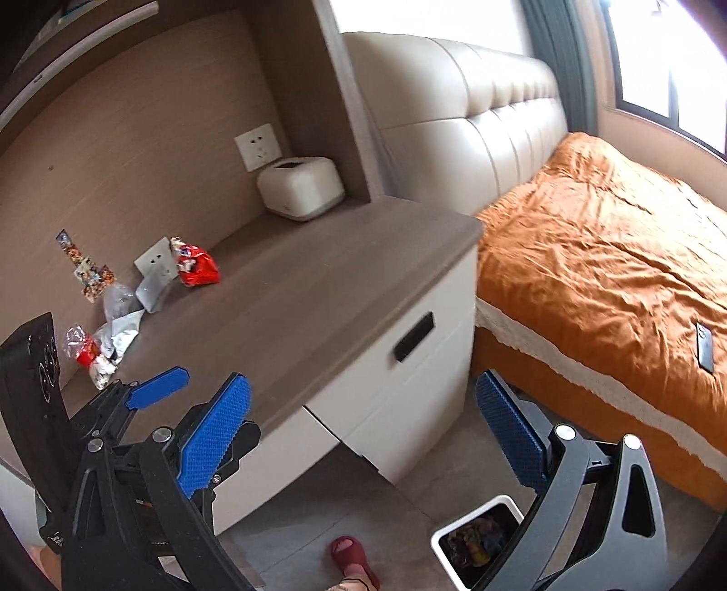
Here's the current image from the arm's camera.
Estimate the depth separation of point 461,470 relative to point 315,200. No need to be exact.
Answer: 0.31 meters
distance from camera to point 361,385? No need to be exact.
Answer: 0.33 meters
From point 461,470, how far is point 309,334? No need to be exact.
Answer: 0.82 meters
